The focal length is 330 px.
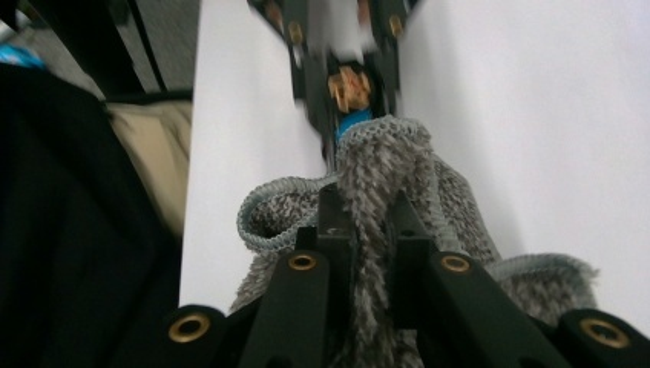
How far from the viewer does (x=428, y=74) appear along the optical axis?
0.709 ft

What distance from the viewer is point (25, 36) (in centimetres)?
107.4

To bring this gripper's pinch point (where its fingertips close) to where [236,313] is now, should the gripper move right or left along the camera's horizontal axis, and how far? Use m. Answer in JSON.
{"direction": "left", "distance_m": 0.026}

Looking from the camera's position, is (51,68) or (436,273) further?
(51,68)

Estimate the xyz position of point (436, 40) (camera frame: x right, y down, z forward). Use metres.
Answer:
(0.075, -0.097, 0.224)

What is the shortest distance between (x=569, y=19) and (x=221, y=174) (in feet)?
0.84

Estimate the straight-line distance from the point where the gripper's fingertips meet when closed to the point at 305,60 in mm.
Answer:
71

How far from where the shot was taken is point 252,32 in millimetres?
228

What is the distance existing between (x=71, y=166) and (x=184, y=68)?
88.0 centimetres

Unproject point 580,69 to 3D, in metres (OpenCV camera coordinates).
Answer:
(0.166, -0.074, 0.215)

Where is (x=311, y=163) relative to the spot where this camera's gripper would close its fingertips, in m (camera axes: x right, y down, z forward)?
(-0.016, -0.019, 0.086)

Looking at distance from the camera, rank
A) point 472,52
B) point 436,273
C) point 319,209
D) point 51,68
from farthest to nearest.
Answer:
point 51,68
point 472,52
point 319,209
point 436,273

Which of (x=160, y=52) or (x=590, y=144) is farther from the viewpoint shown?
(x=160, y=52)

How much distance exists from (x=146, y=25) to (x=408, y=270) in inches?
51.02

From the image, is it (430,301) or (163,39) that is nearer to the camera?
(430,301)

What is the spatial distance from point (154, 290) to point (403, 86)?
235 millimetres

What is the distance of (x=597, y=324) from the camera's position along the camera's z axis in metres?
0.05

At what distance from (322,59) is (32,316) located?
25.1 cm

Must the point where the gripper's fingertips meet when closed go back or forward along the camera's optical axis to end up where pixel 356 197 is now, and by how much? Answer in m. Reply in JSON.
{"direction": "back", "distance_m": 0.026}

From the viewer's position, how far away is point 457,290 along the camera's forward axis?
0.200 ft

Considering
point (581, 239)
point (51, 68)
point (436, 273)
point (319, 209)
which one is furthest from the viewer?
point (51, 68)

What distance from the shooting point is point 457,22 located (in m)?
0.23

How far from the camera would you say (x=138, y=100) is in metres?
0.41

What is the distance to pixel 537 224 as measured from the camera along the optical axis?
0.605ft

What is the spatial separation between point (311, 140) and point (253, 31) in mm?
92

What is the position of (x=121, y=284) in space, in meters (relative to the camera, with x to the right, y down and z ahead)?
(-0.150, 0.074, 0.245)

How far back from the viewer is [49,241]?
232 millimetres
